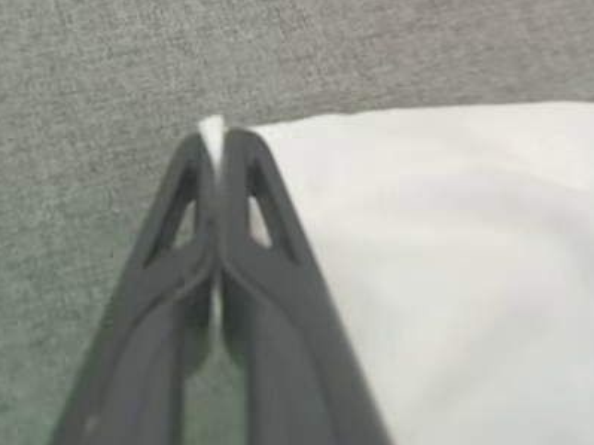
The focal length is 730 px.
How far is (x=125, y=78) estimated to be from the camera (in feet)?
0.407

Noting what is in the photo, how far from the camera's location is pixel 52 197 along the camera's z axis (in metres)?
0.115

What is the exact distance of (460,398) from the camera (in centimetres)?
13.2

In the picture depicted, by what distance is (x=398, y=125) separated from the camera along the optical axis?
0.140 metres

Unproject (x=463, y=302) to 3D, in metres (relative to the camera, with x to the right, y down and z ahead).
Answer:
(0.029, 0.014, 0.136)

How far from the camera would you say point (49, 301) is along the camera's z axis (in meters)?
0.112

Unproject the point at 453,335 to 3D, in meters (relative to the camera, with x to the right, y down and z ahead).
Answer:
(0.027, 0.019, 0.134)

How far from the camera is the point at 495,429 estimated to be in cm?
13.4

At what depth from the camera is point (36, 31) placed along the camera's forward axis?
120 mm

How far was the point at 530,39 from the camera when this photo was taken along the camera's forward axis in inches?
6.31

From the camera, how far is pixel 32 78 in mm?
118
